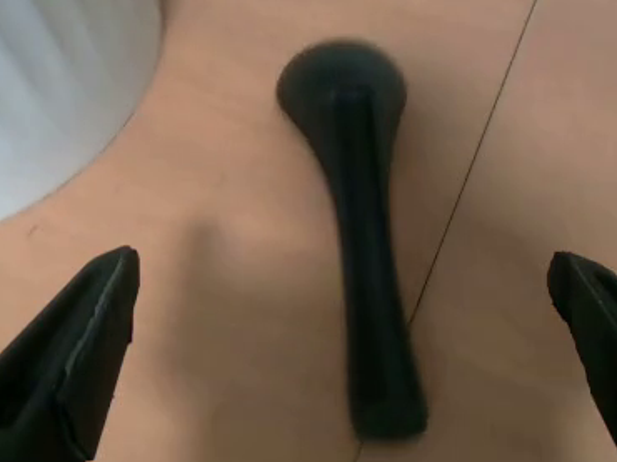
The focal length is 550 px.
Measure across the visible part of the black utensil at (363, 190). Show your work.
Physical size ≈ 14.4 cm
Edge pixels: (330, 42), (419, 434)
Size in the image = √((419 − 330)² + (434 − 42)²) = 402 px
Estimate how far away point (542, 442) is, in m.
0.171
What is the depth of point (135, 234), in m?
0.200
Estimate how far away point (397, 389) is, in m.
0.165
